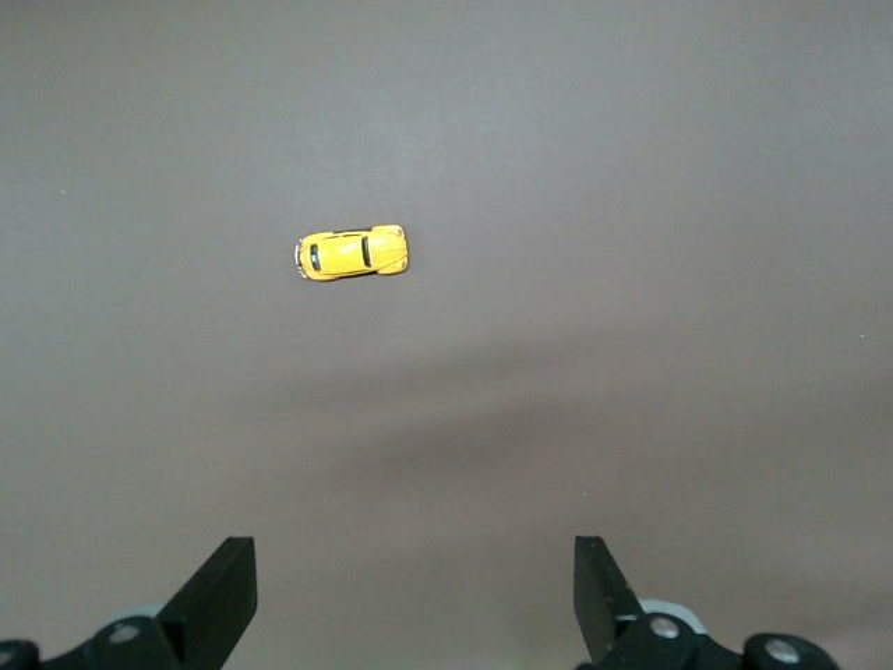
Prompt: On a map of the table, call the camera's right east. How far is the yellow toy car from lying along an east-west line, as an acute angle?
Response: 5°

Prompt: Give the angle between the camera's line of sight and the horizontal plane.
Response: 80°

